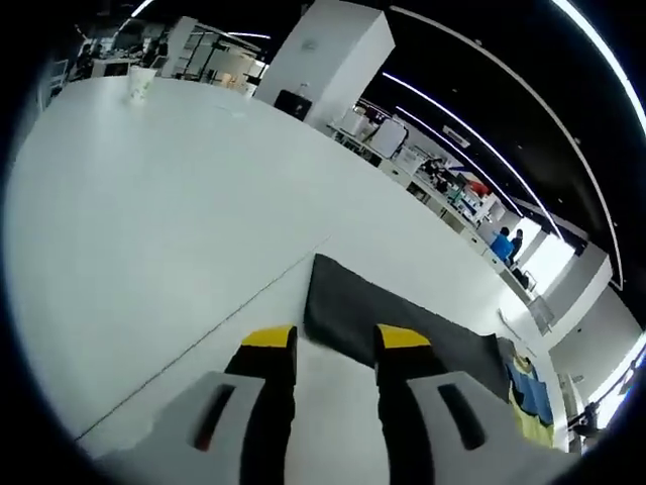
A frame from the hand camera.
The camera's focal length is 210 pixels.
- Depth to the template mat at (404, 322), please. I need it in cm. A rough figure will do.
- The camera is 18 centimeters from the template mat at (404, 322).
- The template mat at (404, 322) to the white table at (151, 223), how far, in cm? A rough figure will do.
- I'd say 23 centimeters.
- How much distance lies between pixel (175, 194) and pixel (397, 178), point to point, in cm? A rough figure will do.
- ~217 centimeters
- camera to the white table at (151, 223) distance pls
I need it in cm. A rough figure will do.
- It's roughly 11 centimeters from the lens.
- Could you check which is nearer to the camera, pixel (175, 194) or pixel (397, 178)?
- Pixel (175, 194) sits closer.
